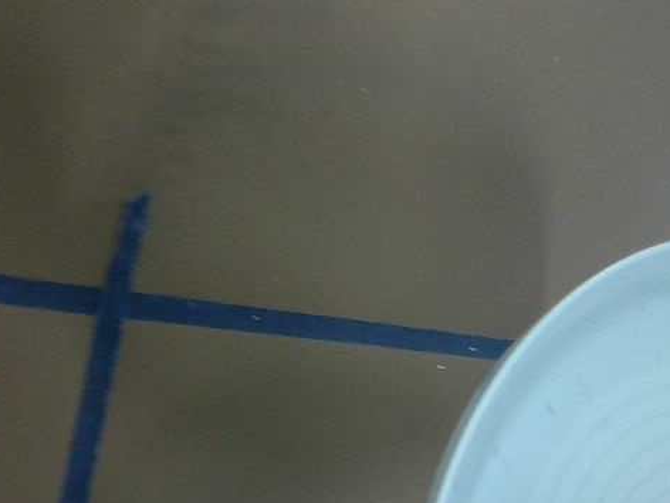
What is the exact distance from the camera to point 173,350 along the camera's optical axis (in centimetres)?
24.1

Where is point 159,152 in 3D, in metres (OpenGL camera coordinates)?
(-0.062, 0.035, -0.238)

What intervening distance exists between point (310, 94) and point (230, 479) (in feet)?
0.488

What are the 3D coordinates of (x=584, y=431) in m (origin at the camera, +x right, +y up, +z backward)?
(0.068, -0.049, -0.176)

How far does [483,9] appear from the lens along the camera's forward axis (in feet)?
0.909

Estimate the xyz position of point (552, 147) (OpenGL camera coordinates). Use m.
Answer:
(0.097, 0.046, -0.291)

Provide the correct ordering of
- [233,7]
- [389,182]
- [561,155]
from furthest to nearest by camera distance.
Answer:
[561,155] > [389,182] > [233,7]

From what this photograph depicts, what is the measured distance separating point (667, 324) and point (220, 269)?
0.495 ft

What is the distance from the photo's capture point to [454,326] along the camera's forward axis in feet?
0.911

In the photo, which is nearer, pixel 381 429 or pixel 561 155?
pixel 381 429

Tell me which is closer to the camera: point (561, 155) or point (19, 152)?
point (19, 152)

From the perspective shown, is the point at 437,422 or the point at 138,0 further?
the point at 437,422

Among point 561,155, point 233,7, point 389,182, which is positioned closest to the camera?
point 233,7

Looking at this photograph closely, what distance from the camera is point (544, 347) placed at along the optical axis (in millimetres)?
171

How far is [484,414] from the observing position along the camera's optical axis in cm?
16.7

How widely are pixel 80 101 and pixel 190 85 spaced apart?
3.7cm

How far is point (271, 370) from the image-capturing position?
25.2 cm

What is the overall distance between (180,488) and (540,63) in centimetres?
22.8

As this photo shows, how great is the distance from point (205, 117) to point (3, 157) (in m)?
0.067

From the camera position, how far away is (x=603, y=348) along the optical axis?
177mm

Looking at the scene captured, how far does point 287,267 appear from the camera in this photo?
254 millimetres

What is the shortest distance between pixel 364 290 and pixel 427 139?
0.067m

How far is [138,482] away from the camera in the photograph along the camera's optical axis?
0.238 m
